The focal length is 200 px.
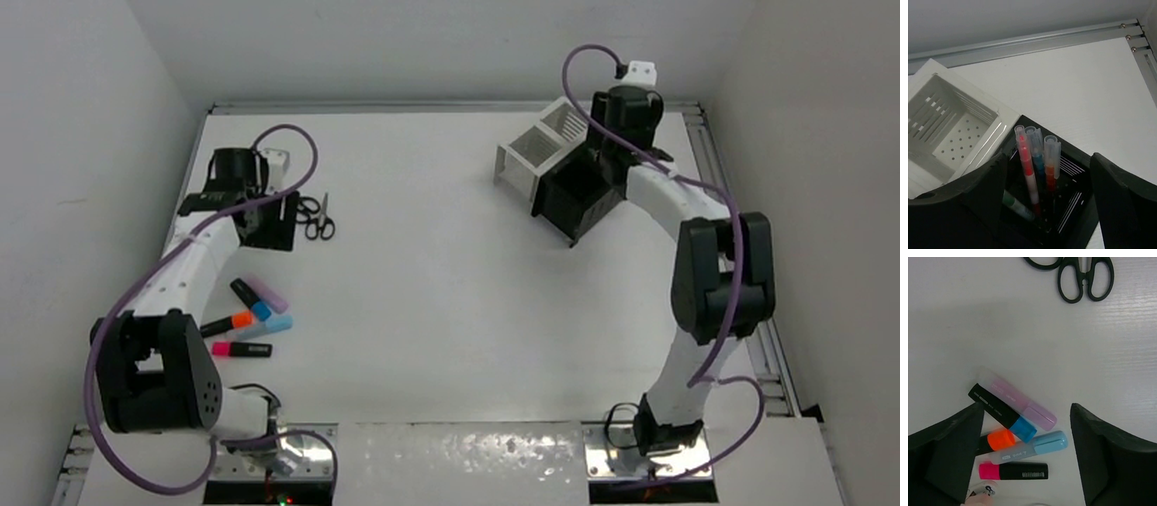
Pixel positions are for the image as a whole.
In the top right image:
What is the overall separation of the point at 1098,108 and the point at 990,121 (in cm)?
18.1

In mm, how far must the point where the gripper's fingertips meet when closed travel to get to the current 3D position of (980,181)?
64

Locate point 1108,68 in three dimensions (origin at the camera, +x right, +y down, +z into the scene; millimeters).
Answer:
(135, -99, 352)

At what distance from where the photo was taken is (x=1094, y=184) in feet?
0.43

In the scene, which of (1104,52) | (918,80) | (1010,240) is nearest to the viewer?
(1010,240)

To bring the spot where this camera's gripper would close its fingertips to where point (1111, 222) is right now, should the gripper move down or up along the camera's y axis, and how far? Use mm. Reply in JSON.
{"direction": "down", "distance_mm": 24}

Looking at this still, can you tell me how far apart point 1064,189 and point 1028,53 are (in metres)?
0.24

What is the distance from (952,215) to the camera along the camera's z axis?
0.224ft

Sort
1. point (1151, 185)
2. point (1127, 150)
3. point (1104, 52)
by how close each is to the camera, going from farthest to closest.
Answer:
point (1104, 52) > point (1127, 150) > point (1151, 185)

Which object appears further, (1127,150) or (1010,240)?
(1127,150)

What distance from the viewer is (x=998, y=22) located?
1.204ft

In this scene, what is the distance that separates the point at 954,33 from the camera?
1.209 ft

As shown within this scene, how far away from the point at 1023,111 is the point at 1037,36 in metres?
0.16

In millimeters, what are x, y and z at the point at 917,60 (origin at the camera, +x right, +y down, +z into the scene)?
(-199, -111, 370)

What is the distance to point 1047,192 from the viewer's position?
0.718 ft

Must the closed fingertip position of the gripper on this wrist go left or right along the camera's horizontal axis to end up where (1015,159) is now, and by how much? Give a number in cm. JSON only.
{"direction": "left", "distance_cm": 2.7}

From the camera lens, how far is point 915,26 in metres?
0.34

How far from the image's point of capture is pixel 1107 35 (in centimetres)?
38.7

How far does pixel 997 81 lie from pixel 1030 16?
0.454 ft

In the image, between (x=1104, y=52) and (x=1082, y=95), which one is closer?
(x=1082, y=95)

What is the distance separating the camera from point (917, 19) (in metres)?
0.33

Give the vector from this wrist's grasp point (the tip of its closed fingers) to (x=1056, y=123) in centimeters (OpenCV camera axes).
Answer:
(2.7, -2.6, 17.2)

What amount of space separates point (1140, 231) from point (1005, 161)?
97mm

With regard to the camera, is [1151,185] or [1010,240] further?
[1010,240]

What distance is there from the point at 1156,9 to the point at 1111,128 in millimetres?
280

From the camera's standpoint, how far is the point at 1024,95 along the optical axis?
1.097ft

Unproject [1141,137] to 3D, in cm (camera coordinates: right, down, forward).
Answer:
(17.7, 2.1, 31.6)
